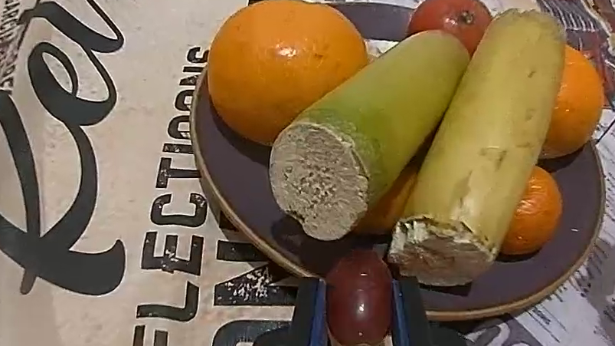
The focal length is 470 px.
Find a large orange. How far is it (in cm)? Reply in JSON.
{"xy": [285, 69], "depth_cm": 16.6}
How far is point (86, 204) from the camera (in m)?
0.167
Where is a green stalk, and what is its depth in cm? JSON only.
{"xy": [373, 129], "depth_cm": 12.6}
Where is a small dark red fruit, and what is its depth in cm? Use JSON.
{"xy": [357, 300], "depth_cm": 11.7}
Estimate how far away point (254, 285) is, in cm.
16.5
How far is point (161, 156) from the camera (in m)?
0.188
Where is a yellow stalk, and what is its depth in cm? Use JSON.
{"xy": [486, 145], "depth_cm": 14.4}
